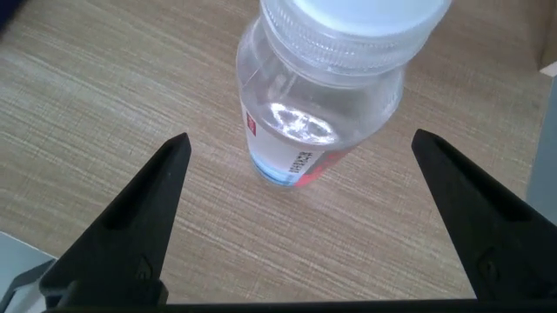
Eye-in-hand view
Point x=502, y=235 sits 0.071 meters from the camera.
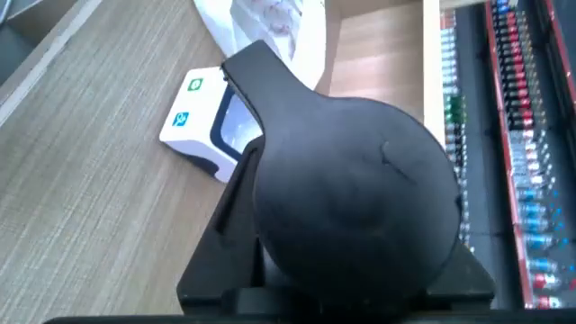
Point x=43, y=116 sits 0.216 meters from the camera.
